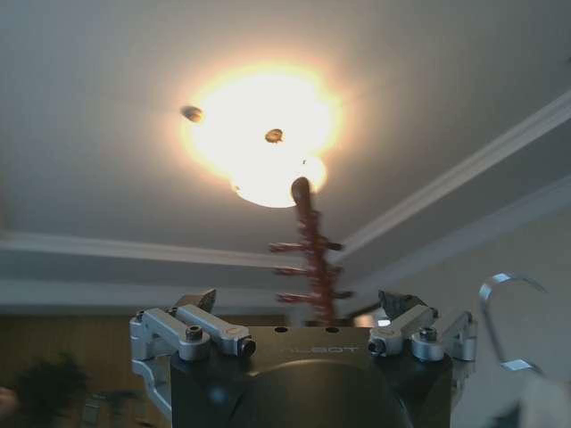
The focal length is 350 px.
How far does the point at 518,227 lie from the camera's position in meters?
3.44

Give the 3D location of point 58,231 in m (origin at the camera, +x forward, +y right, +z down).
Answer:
(3.133, -2.021, 0.135)

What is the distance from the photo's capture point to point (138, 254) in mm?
3535

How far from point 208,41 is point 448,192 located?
7.779 ft

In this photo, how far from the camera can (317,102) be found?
212.5 centimetres

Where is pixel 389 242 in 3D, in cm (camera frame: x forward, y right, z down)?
(398.6, 122.7, 30.2)

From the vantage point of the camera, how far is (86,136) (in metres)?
2.15

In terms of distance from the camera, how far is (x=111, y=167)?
8.006 ft

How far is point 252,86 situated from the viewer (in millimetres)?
1957

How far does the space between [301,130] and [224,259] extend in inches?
83.50

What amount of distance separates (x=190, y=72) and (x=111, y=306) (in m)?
3.30

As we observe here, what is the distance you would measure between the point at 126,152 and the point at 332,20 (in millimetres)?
1532

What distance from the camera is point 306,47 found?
1.77m

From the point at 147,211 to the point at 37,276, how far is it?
5.516 feet

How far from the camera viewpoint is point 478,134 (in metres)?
2.59

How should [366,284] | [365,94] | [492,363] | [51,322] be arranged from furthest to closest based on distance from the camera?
[366,284]
[51,322]
[492,363]
[365,94]

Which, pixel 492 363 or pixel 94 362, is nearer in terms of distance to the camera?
pixel 492 363

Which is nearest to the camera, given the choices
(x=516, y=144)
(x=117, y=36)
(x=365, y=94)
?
(x=117, y=36)

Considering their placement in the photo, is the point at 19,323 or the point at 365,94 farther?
the point at 19,323

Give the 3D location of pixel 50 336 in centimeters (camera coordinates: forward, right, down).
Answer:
(408.3, -273.3, 142.1)

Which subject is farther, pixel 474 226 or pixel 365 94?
pixel 474 226

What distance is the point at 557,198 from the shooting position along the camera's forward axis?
3176 millimetres

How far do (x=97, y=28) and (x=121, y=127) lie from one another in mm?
648
